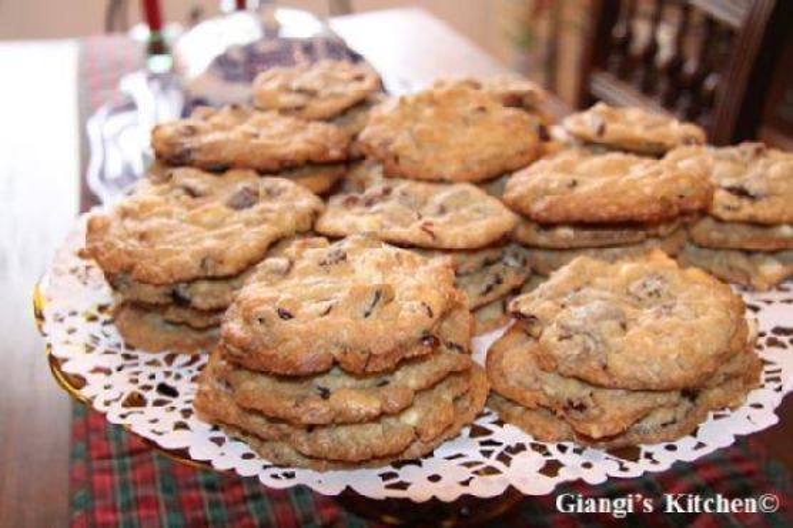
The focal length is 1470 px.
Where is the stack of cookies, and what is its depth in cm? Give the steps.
Pixel: (343, 357)
Edge pixels: (203, 377), (468, 340)
Apparent size = √((468 - 203)² + (377 - 340)²) = 268 px
Actual size ≈ 8.1 cm
Distance = focal length × actual size / apparent size = 1470 × 8.1 / 268 = 44.4 cm
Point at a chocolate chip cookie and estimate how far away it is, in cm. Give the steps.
Pixel: (354, 438)
Edge pixels: (203, 418), (479, 410)
Apparent size = √((479 - 203)² + (418 - 410)²) = 276 px
Actual size ≈ 8.3 cm
Distance = focal length × actual size / apparent size = 1470 × 8.3 / 276 = 44.2 cm
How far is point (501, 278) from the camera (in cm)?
51.5
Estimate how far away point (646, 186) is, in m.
0.504
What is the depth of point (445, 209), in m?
0.521
